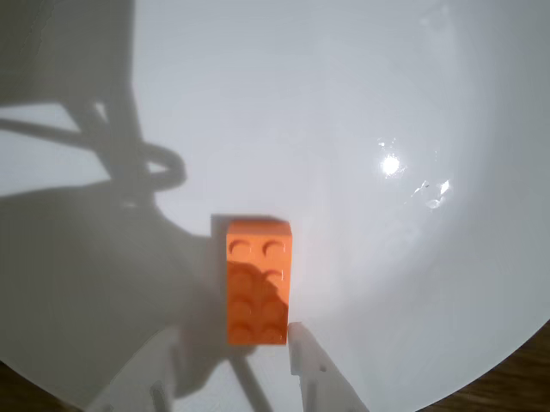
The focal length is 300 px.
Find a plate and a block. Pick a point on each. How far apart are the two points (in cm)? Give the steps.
Plate: at (361, 103), depth: about 8.2 cm
Block: at (259, 281), depth: about 8.5 cm
Difference in the image plane: about 5.7 cm
Depth difference = 8.5 - 8.2 = 0.3 cm
Distance = sqrt(difference in the image plane^2 + depth difference^2) = sqrt(5.7^2 + 0.3^2) = 5.7 cm
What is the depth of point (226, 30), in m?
0.08
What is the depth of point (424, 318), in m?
0.09
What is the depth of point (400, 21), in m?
0.07
